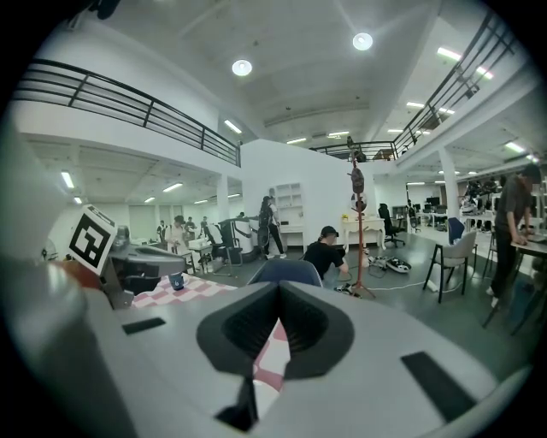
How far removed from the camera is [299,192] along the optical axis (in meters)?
3.430

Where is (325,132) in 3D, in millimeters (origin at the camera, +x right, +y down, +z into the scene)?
(2730, -5085, 6583)

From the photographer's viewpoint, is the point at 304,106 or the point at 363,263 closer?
the point at 363,263

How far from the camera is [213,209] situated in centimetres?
441.0

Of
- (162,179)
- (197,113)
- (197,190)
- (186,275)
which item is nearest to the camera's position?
(186,275)

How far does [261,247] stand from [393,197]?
5.098 metres

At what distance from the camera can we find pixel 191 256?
2433 mm

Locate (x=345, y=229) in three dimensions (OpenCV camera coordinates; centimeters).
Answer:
(167.3, 29.1, 302.7)

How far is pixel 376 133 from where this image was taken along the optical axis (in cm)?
510.5

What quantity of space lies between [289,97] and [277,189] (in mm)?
4409

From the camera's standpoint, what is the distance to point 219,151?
3.441 meters

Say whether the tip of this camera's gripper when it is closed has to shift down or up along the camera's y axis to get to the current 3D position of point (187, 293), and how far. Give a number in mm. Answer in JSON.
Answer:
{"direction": "down", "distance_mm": 310}

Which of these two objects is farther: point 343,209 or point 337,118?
point 337,118

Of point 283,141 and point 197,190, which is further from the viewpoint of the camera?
point 283,141

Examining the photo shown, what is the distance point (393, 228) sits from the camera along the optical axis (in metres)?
2.668

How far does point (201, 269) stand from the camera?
2672mm

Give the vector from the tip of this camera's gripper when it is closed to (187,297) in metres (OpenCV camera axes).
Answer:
(-0.411, 0.309, 0.357)

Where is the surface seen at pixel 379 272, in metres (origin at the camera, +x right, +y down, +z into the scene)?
(1.659, 0.895, 1.715)

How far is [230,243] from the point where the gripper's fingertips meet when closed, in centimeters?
293.1

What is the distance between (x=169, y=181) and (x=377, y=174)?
7304mm

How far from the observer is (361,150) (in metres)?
4.359

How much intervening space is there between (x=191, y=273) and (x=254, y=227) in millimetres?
1930

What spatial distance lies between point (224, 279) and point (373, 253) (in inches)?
126.17

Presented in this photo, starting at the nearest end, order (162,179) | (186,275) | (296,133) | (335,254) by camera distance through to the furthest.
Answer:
(186,275) < (335,254) < (162,179) < (296,133)

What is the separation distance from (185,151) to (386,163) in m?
6.374

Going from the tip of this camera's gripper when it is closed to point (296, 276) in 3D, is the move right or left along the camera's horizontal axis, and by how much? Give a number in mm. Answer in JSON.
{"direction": "right", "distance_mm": 97}

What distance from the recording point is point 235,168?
12.744 ft
